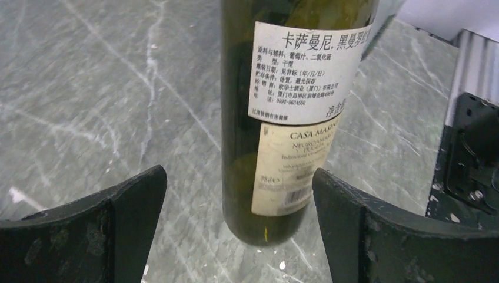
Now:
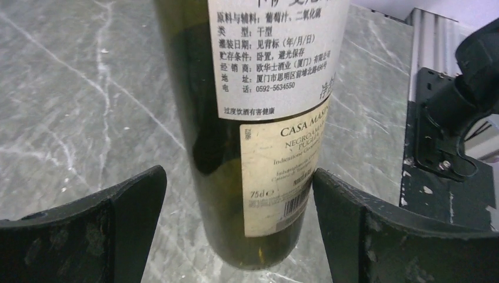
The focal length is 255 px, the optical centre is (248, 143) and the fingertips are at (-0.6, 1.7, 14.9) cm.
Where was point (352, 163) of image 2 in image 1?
[379, 180]
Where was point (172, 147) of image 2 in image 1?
[206, 143]
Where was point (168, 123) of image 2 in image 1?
[205, 120]
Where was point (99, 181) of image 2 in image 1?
[138, 167]
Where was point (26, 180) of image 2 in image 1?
[77, 157]
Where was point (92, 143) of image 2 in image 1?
[136, 131]
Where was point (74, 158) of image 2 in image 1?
[119, 142]
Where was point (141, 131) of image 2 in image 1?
[180, 125]
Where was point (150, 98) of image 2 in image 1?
[191, 94]
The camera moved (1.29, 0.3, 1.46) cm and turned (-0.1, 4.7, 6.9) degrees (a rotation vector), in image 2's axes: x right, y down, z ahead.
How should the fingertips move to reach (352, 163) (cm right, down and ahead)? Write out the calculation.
In image 1: (379, 180)
Lens distortion: small
Without the rotation = (379, 180) rotated by (0.1, -4.7, -6.9) degrees = (357, 164)
Disparity in x = 357 − 352 = 5 px, too small to triangulate
Depth ≈ 33.1 cm
Right of the camera = (x − centre x) × depth ÷ focal length = (352 − 248) × 33.1 ÷ 255 = 13.5 cm
Down from the camera = (y − centre y) × depth ÷ focal length = (163 − 143) × 33.1 ÷ 255 = 2.6 cm
Offset = (right, down, depth) − fingertips = (13.5, 2.6, 33.1) − (-0.6, 1.7, 14.9) = (14.1, 0.9, 18.2) cm
Would the fingertips close on that exact spot? no
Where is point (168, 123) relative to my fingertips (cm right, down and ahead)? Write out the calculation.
In image 1: (205, 120)
Lens distortion: small
Without the rotation = (205, 120) rotated by (0.1, -4.7, -6.9) degrees = (181, 126)
Disparity in x = 181 − 168 = 13 px
Pixels from centre = 181 − 248 = -67 px
Depth = (focal length × move right − pixels from centre × move ahead) ÷ disparity = (255 × 1.29 − (-67) × 1.46) ÷ 13 = (328.95 − (-97.82)) ÷ 13 = 426.77 ÷ 13 = 32.8 cm
Right of the camera = (x − centre x) × depth ÷ focal length = (168 − 248) × 32.8 ÷ 255 = -10.3 cm
Down from the camera = (y − centre y) × depth ÷ focal length = (123 − 143) × 32.8 ÷ 255 = -2.6 cm
Offset = (right, down, depth) − fingertips = (-10.3, -2.6, 32.8) − (-0.6, 1.7, 14.9) = (-9.7, -4.3, 17.9) cm
Would the fingertips close on that exact spot? no
